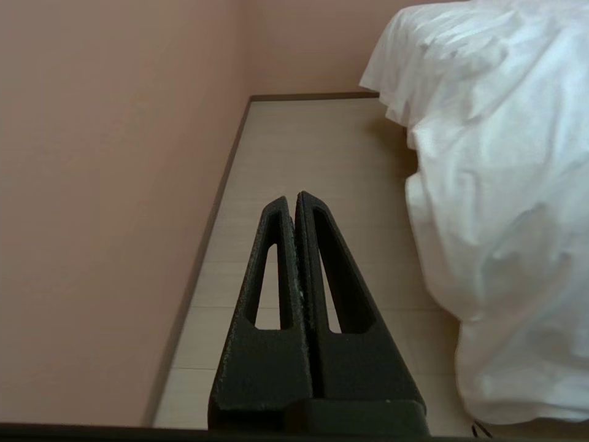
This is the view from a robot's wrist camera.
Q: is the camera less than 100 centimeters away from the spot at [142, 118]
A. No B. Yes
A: B.
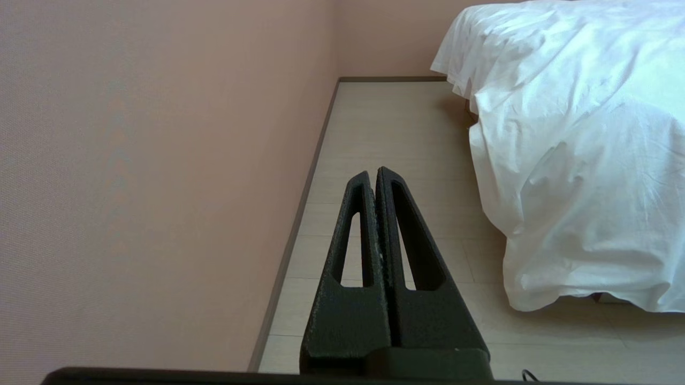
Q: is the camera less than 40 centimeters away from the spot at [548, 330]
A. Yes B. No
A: B.
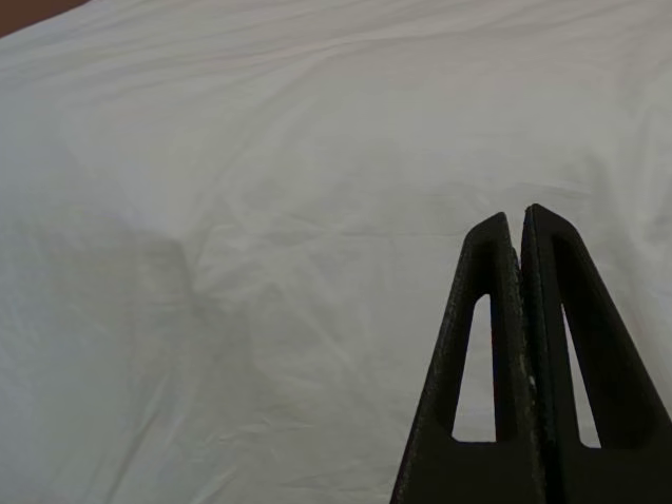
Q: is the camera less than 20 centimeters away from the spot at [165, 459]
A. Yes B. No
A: B.
